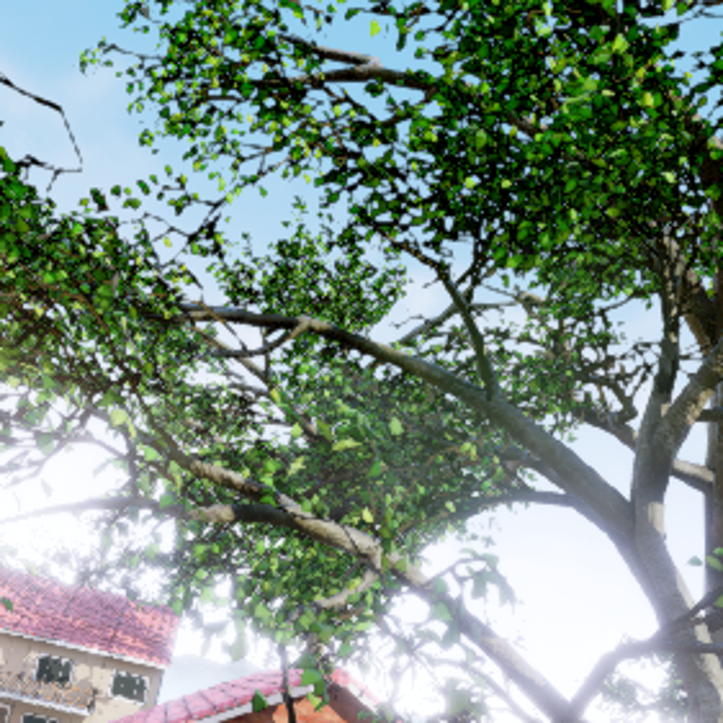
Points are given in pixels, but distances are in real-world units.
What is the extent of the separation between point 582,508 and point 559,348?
4.21 meters

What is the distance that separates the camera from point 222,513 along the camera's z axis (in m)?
4.72

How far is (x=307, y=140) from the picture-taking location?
21.9ft

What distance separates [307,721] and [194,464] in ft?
39.4

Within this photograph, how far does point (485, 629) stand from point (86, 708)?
119 ft

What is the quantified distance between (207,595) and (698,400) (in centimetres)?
563

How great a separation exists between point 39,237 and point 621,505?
745 cm

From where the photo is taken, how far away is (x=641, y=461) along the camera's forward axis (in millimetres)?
7929

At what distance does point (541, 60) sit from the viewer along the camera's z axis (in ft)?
34.3

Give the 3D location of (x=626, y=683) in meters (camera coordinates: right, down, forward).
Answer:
(4.06, 5.16, 13.40)

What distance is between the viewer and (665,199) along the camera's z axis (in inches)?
305

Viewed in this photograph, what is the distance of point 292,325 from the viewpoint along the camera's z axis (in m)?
9.85

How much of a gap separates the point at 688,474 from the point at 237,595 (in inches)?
349

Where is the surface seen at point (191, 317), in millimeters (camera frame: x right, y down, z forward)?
(-2120, -495, 9877)

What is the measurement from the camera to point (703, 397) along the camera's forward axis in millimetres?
7783

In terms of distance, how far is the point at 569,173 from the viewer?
628cm

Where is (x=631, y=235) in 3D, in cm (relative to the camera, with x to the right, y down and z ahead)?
(230, -106, 802)

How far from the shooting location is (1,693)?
117 feet
